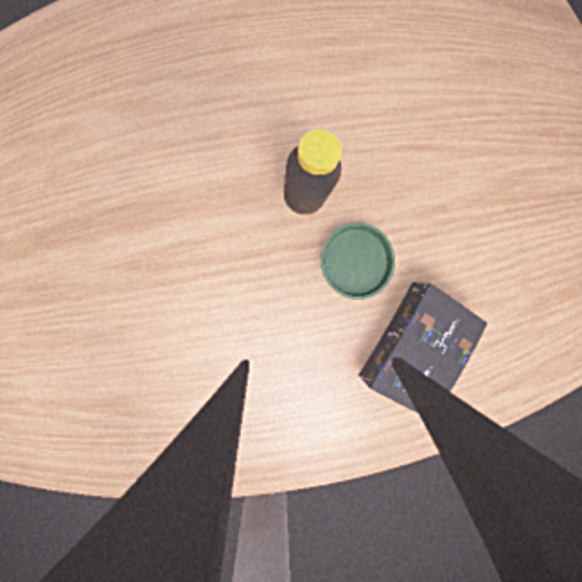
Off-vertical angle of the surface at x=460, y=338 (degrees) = 90
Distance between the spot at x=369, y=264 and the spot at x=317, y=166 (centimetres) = 16
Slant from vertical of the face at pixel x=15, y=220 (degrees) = 90
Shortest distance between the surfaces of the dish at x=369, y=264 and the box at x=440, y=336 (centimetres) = 3
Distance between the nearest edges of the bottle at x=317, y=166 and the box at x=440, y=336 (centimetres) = 13
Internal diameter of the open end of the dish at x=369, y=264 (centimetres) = 7
